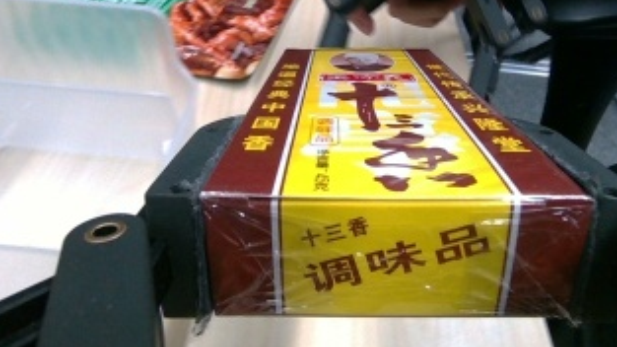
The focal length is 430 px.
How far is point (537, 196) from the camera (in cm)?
6.9
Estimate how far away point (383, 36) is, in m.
0.412
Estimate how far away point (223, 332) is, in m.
0.215
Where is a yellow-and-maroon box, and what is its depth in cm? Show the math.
Location: (391, 208)
Edges: (205, 182), (572, 182)
Span in pixels = 572 - 205 = 367 px
Actual span ≈ 6.2 cm
Distance = focal length * actual span / span in pixels = 430 * 6.2 / 367 = 7.3 cm
